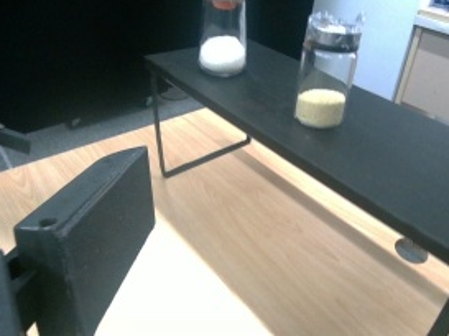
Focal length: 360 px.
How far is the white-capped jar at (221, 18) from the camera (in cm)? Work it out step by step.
Actual size ≈ 5.7 cm
Opposite edges: (202, 18), (245, 19)
Size in the image = √((245 − 202)² + (19 − 18)²) = 43 px
Distance = focal length × actual size ÷ size in the image = 360 × 5.7 ÷ 43 = 47.7 cm
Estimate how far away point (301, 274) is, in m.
0.488
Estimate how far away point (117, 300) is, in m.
0.429
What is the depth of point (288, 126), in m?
0.397
